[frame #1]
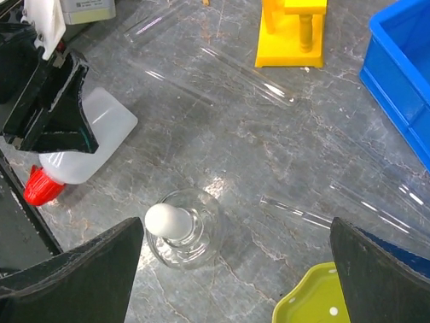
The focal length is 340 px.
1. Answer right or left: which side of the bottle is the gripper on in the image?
right
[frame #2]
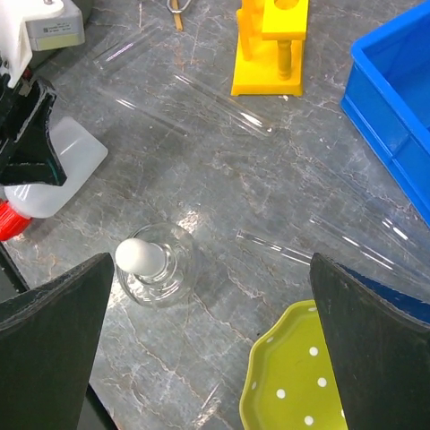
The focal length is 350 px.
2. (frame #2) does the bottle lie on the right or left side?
left
